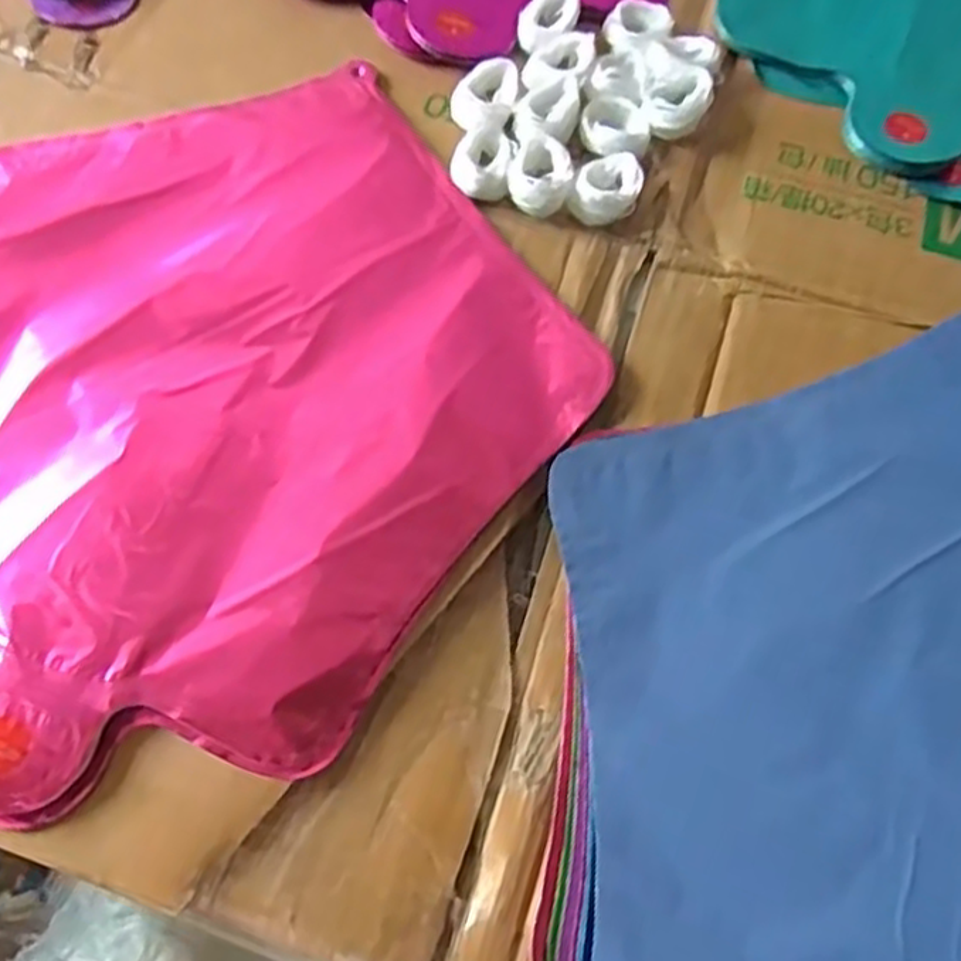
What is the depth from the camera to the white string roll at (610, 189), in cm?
31.8
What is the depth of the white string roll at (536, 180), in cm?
31.7
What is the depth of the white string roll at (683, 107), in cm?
33.2
